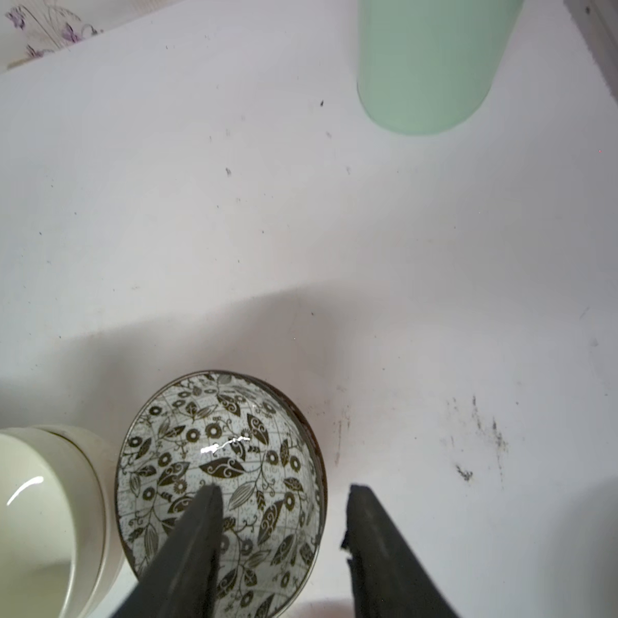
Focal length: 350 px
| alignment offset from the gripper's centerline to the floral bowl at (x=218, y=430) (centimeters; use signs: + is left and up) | 4.1, -8.0 |
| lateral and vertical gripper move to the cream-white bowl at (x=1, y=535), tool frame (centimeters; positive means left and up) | 17.1, -12.4 |
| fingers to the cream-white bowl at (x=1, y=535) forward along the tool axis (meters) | 0.068 |
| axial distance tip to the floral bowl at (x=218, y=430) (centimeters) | 10.6 |
